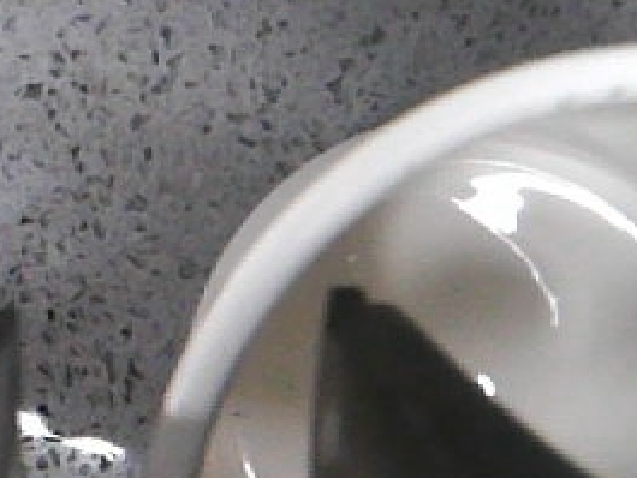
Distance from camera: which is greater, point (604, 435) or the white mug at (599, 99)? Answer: Point (604, 435).
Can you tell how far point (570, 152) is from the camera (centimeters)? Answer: 19 centimeters.
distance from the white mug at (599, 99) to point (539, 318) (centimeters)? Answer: 9 centimeters.
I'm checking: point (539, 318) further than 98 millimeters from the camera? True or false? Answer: True.
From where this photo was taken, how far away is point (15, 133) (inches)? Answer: 7 inches.
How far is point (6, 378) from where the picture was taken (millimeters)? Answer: 107 millimeters.
